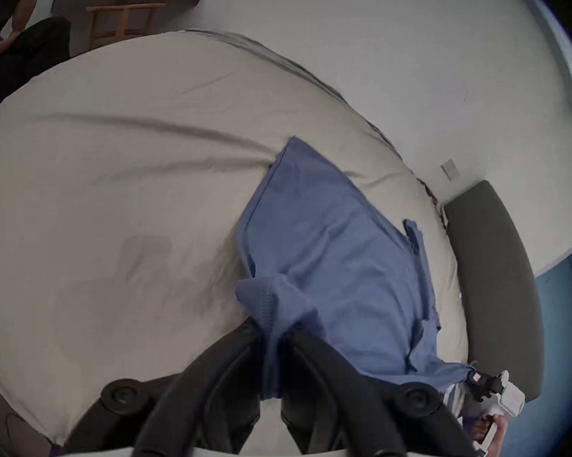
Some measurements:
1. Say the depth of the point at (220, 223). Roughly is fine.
Around 24 centimeters.
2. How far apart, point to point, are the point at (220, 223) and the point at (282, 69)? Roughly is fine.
Around 87 centimeters.
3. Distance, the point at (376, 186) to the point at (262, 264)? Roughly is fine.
Around 51 centimeters.
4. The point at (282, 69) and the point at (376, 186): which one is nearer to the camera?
The point at (376, 186).
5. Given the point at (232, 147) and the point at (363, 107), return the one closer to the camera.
The point at (232, 147).
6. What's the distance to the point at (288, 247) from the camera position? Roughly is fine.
Around 27 centimeters.
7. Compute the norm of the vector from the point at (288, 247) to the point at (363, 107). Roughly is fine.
Around 117 centimeters.
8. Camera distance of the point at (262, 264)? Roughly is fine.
Around 24 centimeters.
